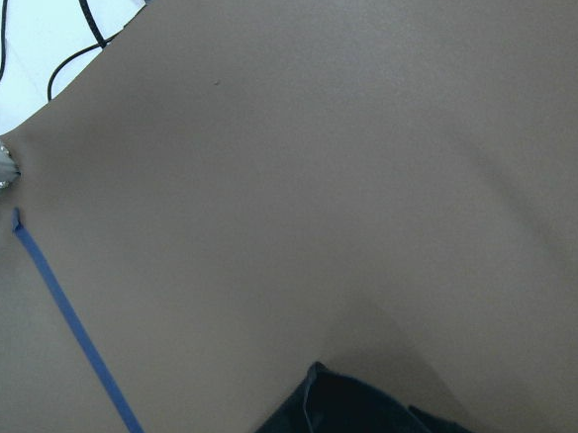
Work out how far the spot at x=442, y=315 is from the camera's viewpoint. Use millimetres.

Approximately 254 millimetres.

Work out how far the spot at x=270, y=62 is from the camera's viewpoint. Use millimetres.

Approximately 287 millimetres.

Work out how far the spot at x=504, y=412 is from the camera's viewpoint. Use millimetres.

Approximately 244 millimetres.

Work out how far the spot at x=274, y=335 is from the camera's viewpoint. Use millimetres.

Approximately 280 millimetres.

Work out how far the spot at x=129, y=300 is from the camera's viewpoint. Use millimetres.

Approximately 311 millimetres.

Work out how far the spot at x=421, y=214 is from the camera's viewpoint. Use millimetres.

Approximately 259 millimetres.

